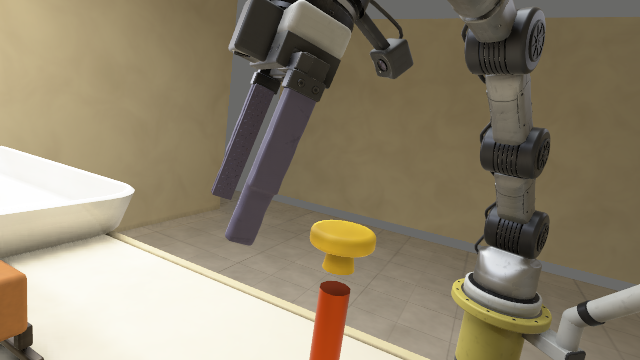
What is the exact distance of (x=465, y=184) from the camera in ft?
13.266

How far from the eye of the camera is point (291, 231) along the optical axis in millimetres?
3607

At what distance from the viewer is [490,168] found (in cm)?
55.4

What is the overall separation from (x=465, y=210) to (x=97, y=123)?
3.832 meters

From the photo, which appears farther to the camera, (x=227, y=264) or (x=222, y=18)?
(x=222, y=18)

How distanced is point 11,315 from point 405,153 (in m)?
4.269

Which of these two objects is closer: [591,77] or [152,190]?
[152,190]

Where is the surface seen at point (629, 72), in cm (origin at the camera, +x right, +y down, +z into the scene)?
(299.7, -104.1, 329.8)

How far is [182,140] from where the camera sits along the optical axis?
3.394m

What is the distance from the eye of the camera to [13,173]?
0.932 meters

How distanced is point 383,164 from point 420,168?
47.5 cm

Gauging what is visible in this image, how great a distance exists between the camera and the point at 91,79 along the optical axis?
8.325ft

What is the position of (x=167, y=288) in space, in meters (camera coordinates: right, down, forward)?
(-0.226, 0.160, 0.504)

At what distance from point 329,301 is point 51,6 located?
2.943 metres

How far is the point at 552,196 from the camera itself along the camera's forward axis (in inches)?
144.40

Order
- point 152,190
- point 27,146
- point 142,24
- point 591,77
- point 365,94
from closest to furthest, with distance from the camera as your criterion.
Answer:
point 27,146 < point 142,24 < point 152,190 < point 591,77 < point 365,94

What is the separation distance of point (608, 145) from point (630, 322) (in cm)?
174.2

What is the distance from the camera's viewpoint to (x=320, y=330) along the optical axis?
23.0 cm

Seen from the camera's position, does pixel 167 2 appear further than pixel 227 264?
Yes

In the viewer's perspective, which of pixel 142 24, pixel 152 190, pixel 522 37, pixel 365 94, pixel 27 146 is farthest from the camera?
pixel 365 94

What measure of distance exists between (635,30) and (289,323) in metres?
4.444

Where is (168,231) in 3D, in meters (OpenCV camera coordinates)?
(-1.398, 0.475, 3.143)

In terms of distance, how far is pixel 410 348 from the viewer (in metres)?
1.906
